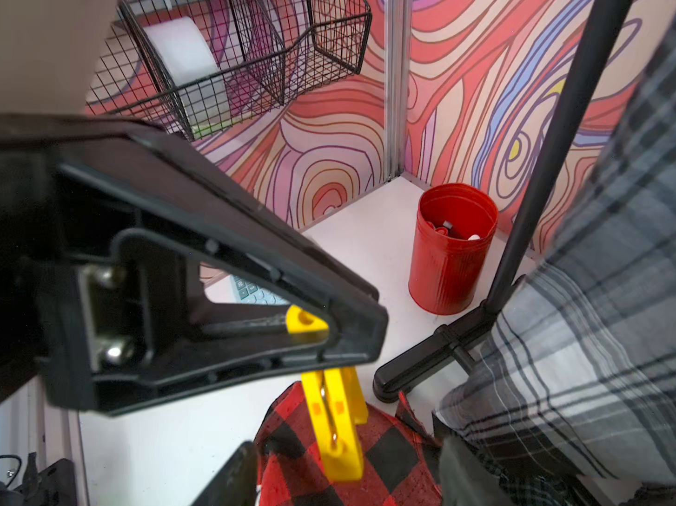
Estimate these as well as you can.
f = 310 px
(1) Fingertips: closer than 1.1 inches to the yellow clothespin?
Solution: Yes
